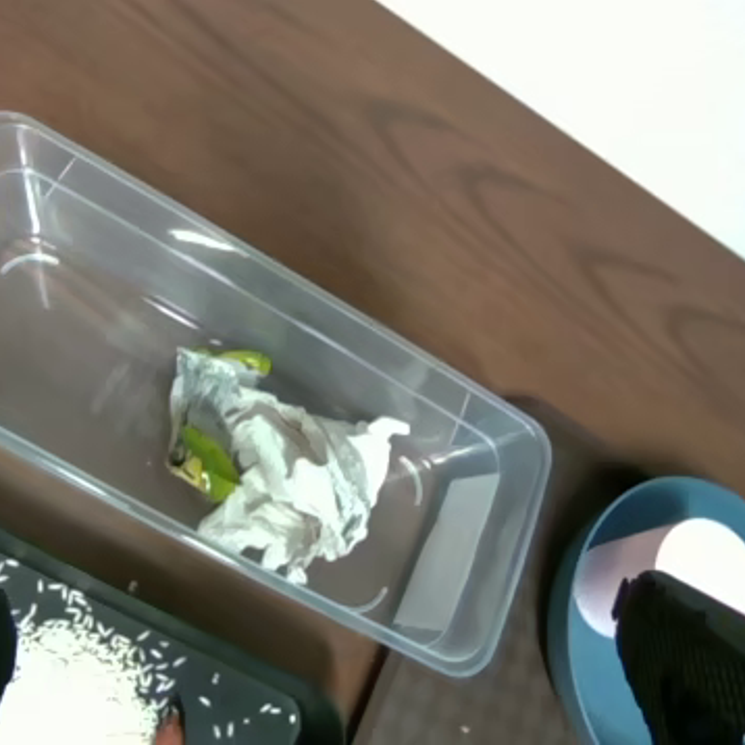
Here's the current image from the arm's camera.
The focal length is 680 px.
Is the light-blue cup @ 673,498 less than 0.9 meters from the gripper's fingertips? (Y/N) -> Y
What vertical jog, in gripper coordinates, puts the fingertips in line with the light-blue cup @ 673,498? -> 0.197 meters down
